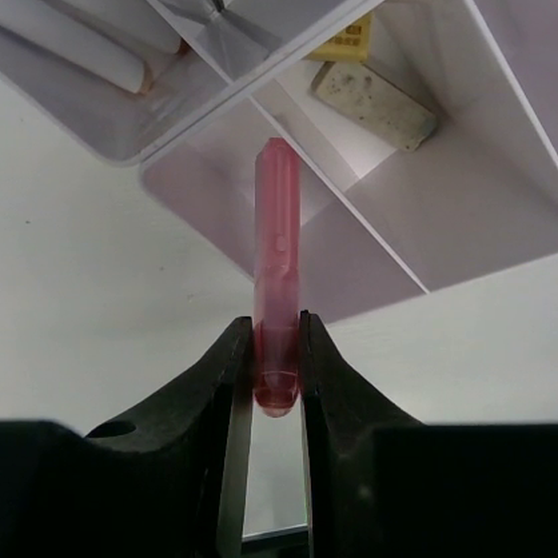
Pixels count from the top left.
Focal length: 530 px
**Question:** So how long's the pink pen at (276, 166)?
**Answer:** about 7.0 cm

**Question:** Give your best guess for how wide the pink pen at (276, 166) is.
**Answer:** about 1.1 cm

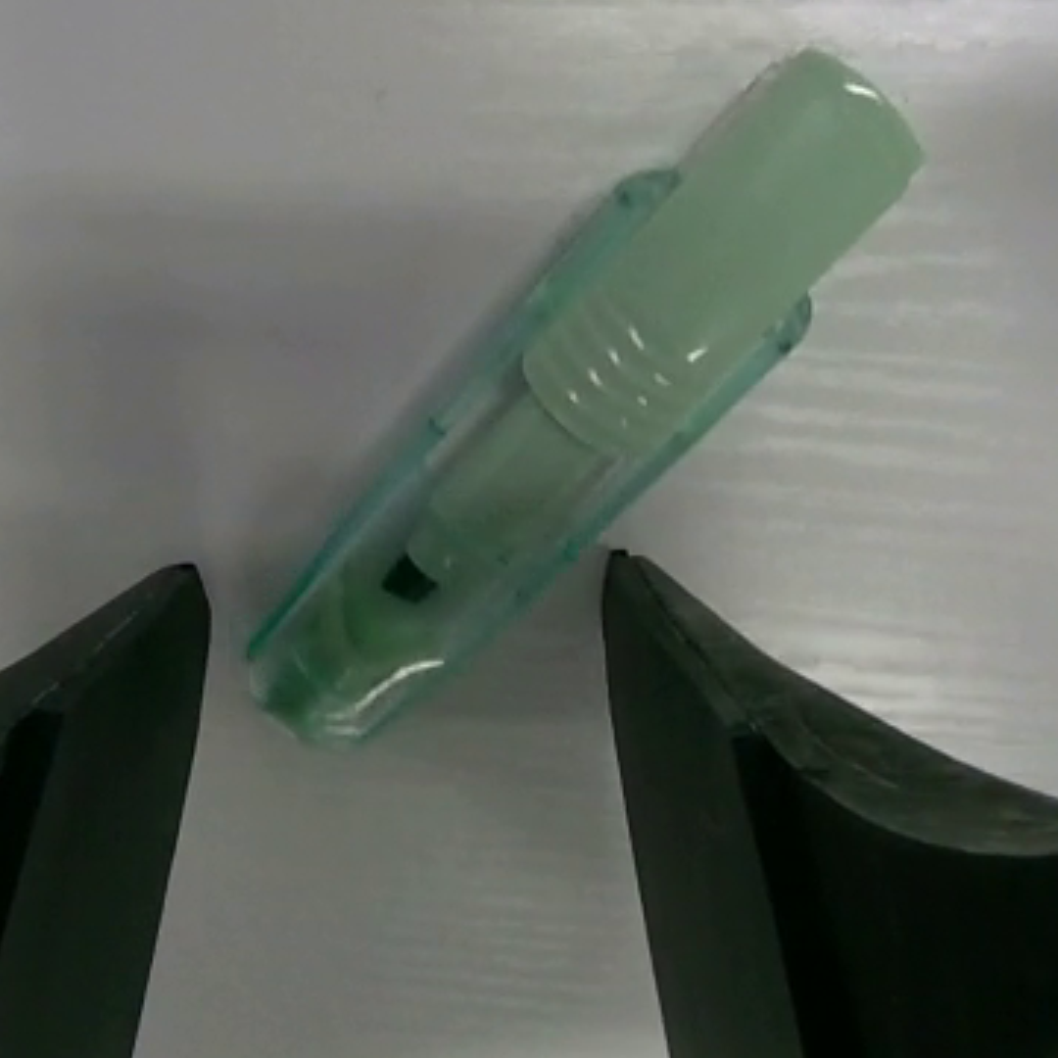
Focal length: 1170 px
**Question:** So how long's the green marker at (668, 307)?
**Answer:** about 10.2 cm

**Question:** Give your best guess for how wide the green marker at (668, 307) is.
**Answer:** about 2.6 cm

